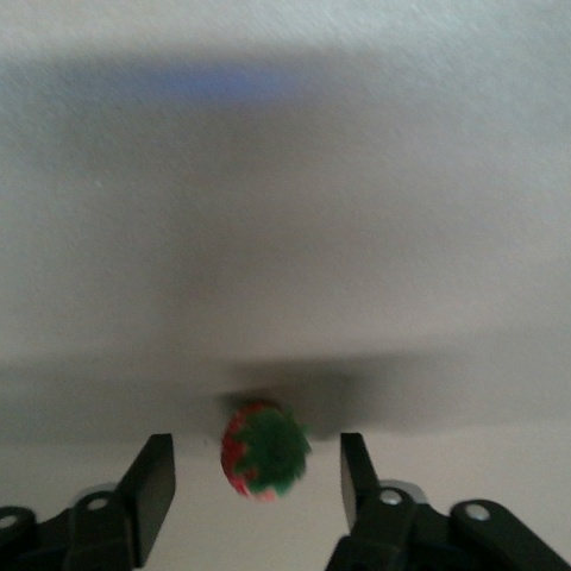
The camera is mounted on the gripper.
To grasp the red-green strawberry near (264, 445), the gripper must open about 3 cm.
